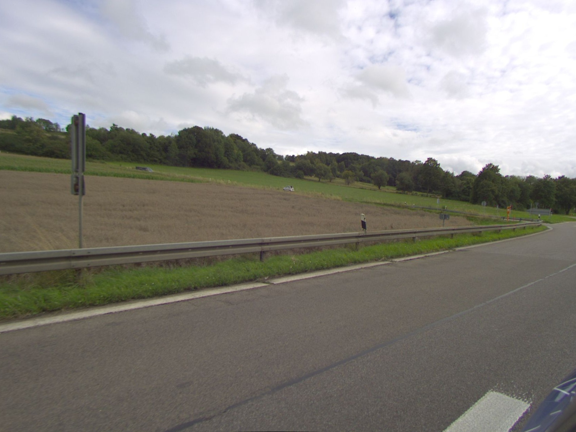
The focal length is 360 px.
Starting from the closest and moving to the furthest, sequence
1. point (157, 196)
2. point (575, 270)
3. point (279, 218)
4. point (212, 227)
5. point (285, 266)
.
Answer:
point (285, 266) → point (575, 270) → point (212, 227) → point (279, 218) → point (157, 196)

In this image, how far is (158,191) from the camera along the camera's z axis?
51071 millimetres

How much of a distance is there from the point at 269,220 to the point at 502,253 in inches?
832

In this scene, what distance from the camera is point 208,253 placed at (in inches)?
291

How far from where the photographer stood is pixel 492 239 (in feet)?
62.8

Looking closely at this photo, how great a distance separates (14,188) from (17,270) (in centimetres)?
4226

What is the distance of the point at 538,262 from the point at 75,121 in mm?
12633

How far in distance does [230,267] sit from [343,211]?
4150cm

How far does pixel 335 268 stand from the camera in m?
9.08

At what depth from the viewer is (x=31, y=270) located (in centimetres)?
523

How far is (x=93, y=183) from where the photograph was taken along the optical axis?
51634 millimetres

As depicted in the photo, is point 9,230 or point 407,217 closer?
point 9,230

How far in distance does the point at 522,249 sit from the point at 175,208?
28.4 meters

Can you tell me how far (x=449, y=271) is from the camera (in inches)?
357

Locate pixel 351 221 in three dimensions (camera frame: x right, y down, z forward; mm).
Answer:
(6520, 519, 36927)

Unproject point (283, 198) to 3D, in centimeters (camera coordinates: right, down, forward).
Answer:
(-78, -266, 5734)

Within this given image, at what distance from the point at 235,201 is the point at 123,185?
18580 mm

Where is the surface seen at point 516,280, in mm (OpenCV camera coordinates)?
(5019, 1374, 8032)

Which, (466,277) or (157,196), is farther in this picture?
(157,196)

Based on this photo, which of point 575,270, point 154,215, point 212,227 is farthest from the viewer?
point 154,215

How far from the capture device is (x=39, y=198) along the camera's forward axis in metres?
30.4

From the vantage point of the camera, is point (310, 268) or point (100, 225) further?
point (100, 225)

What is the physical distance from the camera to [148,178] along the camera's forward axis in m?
75.5
